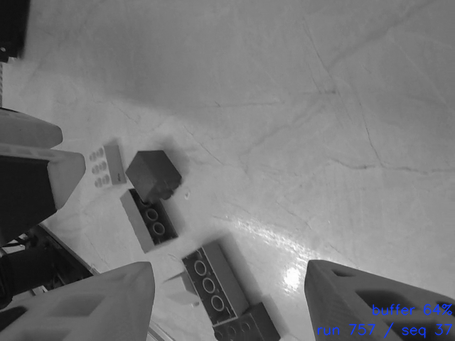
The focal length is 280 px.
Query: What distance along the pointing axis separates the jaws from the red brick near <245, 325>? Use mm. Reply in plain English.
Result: Around 77mm to go.
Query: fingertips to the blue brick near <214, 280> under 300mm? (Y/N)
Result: Y
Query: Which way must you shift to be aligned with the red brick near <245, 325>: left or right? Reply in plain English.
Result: Right.
